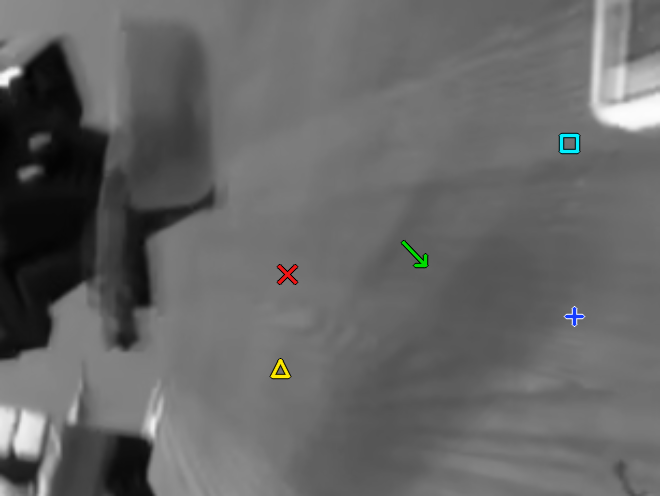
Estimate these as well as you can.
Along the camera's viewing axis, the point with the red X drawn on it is 58.2 cm out.
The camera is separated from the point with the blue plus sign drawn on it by 29.4 cm.
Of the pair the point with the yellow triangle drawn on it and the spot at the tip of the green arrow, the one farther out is the point with the yellow triangle drawn on it.
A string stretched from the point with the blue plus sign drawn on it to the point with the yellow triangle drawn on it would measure 29.6 cm.
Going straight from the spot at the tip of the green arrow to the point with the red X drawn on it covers 20.1 cm.
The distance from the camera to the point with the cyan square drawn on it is 32.0 cm.
